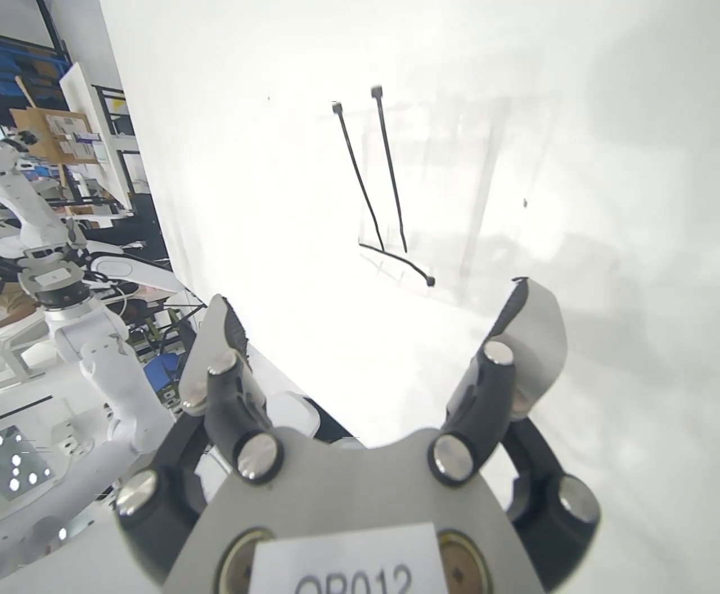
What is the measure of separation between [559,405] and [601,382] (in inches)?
1.07

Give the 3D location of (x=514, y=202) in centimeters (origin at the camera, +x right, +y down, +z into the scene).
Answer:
(7.1, -3.9, 12.9)

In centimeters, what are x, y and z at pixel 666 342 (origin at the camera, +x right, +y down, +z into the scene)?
(12.3, 2.7, 10.6)

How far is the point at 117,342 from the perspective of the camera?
573 millimetres

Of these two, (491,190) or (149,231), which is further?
(149,231)

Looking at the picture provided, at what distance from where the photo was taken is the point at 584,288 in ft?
0.394

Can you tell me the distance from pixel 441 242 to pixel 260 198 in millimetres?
240

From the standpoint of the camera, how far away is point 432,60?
0.445 ft

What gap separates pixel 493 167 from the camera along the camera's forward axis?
0.431ft

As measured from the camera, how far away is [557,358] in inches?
3.12

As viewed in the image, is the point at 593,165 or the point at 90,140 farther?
the point at 90,140

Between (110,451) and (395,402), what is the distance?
804mm

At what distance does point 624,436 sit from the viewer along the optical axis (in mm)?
126

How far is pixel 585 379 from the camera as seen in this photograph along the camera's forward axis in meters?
0.130

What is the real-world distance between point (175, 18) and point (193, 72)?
0.187 ft

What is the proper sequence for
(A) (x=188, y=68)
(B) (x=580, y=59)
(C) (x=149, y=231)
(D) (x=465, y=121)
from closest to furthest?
1. (B) (x=580, y=59)
2. (D) (x=465, y=121)
3. (A) (x=188, y=68)
4. (C) (x=149, y=231)

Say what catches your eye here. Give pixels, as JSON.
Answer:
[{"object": "clear plastic stand", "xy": [479, 186]}]

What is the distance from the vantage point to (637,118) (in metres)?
0.095
